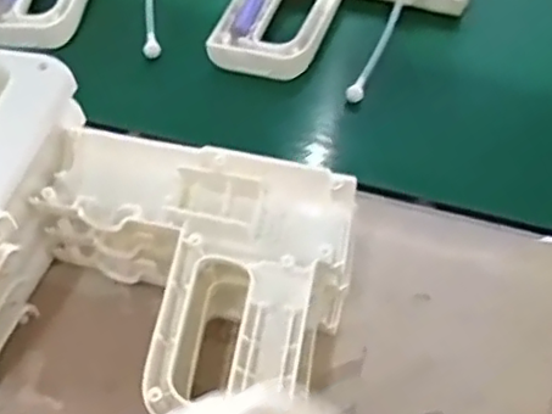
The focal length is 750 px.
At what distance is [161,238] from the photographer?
0.511 meters

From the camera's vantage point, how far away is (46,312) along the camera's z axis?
20.99 inches

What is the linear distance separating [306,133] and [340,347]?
0.259 meters

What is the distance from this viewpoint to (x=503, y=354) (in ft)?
1.663

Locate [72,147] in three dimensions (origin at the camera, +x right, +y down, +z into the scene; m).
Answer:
(-0.139, -0.040, 0.509)

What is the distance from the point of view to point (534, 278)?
0.535m

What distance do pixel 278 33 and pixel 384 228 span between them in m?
0.256

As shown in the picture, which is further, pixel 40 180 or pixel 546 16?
pixel 546 16

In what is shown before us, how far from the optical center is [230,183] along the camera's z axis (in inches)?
19.39

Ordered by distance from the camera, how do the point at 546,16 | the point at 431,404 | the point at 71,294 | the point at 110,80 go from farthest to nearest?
the point at 546,16, the point at 110,80, the point at 71,294, the point at 431,404

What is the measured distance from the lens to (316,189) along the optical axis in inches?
19.08

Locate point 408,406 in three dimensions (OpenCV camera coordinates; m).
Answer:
(0.088, 0.132, 0.490)

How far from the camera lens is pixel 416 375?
19.84 inches

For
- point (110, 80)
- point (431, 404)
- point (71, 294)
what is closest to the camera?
point (431, 404)

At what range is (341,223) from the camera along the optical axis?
0.486 m

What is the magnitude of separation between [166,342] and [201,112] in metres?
0.317

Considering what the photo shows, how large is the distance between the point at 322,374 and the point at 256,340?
81 millimetres

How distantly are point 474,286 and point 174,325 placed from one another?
0.224 metres

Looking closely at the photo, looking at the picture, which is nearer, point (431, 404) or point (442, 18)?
point (431, 404)

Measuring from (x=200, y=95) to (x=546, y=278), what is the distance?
34.3 centimetres

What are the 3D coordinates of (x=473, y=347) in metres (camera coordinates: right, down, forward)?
(0.134, 0.096, 0.512)

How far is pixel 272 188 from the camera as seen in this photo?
0.491 meters

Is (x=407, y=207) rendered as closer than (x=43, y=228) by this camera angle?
No
